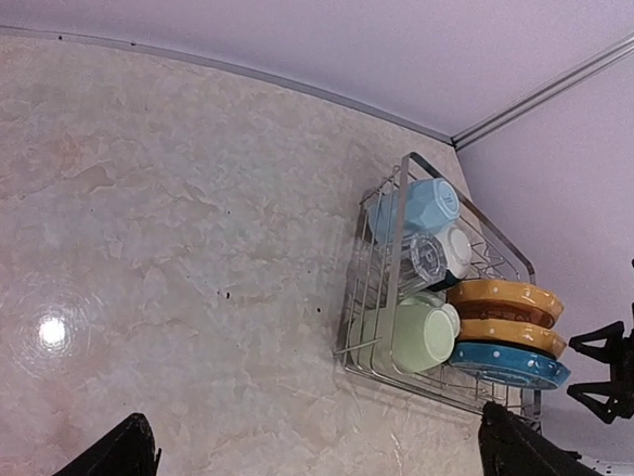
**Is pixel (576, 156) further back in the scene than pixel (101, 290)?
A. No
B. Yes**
B.

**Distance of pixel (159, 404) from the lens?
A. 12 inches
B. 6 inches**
A.

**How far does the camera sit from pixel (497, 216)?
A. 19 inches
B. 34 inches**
B.

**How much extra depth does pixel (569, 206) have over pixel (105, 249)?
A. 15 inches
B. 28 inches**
A.

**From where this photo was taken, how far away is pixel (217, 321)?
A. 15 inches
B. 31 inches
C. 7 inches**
A.

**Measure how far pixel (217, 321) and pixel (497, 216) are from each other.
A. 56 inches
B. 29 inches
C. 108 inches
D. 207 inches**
B.

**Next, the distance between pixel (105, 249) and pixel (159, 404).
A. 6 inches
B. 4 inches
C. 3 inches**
A.

